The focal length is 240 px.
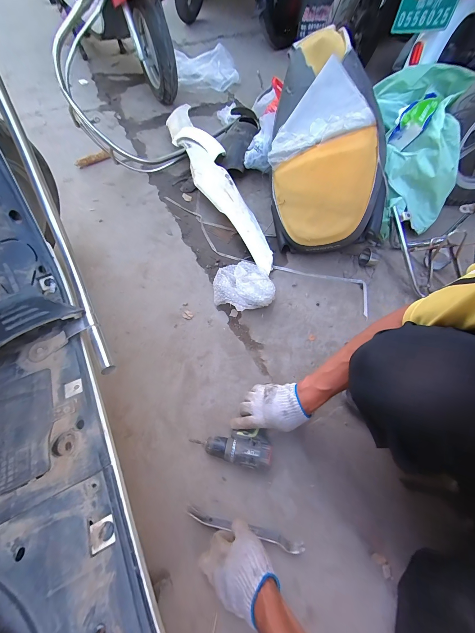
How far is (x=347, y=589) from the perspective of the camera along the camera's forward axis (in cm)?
43.7

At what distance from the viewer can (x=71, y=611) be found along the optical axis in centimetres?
19.4

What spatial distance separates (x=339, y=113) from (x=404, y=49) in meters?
1.155

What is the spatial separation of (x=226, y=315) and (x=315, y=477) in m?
0.443

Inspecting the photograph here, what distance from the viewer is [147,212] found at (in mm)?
889

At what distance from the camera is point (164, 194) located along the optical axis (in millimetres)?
923

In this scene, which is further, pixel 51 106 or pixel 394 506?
pixel 51 106

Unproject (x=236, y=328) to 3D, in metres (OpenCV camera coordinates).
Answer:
(-0.004, 0.035, 0.693)

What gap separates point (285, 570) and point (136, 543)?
1.256 ft

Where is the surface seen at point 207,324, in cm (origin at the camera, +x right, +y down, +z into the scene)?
(-8.4, 2.3, 69.5)

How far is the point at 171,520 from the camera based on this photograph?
1.562 ft

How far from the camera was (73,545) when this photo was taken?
219 mm

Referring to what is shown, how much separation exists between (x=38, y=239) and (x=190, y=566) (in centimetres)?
63.3

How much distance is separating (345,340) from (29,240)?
2.306 feet

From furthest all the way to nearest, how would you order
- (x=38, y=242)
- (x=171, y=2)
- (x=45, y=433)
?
(x=171, y=2) > (x=38, y=242) > (x=45, y=433)

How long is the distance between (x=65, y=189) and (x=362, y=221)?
103.1 centimetres

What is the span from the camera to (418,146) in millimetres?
708

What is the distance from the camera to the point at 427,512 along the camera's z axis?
1.611ft

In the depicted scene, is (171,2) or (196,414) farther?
(171,2)

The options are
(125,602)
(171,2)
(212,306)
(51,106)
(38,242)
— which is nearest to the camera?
(125,602)

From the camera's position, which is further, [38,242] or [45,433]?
[38,242]

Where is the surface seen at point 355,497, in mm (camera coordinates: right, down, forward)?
(247, 380, 512)

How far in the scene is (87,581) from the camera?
20.4 centimetres
